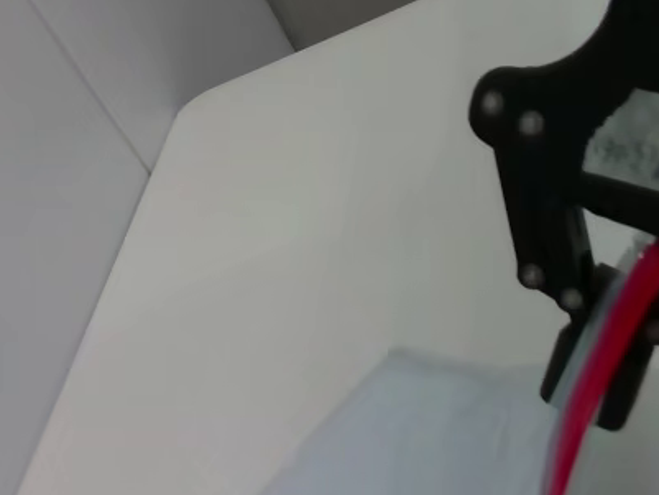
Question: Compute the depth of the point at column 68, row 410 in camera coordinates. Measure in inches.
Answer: 21.8

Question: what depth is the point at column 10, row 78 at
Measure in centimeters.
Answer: 58.3

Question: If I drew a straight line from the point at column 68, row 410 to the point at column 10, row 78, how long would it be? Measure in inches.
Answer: 7.8

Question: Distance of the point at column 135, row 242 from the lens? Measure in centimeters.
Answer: 65.6

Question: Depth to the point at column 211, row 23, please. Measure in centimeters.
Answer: 87.7

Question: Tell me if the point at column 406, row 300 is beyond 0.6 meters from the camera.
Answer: Nope.

